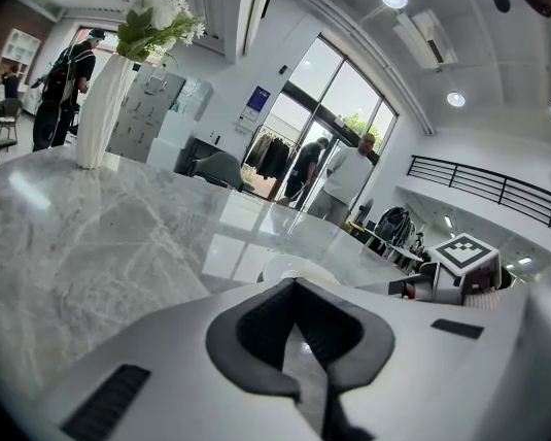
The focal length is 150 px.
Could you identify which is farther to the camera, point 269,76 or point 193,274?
point 269,76

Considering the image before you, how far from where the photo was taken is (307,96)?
2.805 m

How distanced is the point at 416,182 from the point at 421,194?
1.384 feet

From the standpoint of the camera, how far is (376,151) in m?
3.797

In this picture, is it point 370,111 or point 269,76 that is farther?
point 370,111

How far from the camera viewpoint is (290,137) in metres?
3.168

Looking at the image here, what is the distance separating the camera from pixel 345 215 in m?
1.844

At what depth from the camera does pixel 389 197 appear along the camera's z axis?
4178 millimetres

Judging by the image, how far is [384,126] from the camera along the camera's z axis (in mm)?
3512

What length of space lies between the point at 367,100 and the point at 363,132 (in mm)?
961

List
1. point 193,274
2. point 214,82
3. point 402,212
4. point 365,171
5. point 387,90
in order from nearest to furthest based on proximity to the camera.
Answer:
point 193,274, point 402,212, point 365,171, point 214,82, point 387,90

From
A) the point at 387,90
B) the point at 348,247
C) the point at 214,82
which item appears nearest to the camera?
the point at 348,247

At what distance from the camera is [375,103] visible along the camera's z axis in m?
3.173

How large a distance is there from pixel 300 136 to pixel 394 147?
3.002 meters

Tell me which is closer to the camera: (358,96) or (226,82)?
(226,82)

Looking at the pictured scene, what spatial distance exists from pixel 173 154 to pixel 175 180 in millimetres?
2403

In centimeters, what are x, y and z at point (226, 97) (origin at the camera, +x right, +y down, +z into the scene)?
(-96.6, -222.0, 231.0)

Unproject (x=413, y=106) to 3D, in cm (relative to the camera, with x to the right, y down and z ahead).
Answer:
(397.3, -325.3, 277.3)

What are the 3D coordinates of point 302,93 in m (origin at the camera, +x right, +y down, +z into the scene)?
(0.540, -2.816, 2.756)

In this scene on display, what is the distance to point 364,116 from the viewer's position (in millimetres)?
3280

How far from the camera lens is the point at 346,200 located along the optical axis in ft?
5.638

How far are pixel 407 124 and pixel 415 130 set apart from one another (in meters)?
0.540

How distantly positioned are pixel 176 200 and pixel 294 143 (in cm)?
338.9
